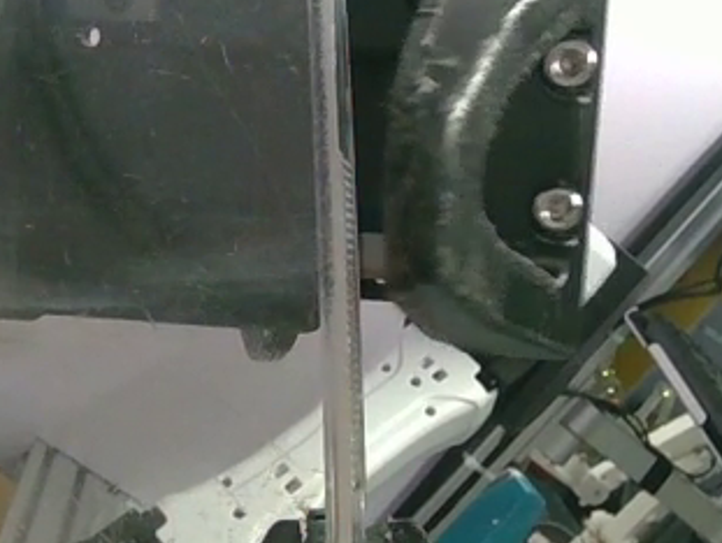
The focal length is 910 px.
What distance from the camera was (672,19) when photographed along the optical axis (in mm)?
729

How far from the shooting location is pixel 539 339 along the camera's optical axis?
132mm

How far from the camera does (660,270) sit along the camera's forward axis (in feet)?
2.51

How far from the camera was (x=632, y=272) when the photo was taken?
0.51 m

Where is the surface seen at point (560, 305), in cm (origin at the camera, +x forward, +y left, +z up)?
(13.5, -2.9, -0.5)

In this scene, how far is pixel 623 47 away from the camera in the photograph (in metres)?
0.73

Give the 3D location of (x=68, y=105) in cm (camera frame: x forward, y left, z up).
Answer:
(13.8, 4.5, 2.5)

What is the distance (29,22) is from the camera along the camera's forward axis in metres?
0.14

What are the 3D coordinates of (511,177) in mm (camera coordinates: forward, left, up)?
(135, -22, 14)

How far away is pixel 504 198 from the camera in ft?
0.44

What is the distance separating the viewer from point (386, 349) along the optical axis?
0.53 metres

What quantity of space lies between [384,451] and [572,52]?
383mm

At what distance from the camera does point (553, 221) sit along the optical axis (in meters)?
0.14
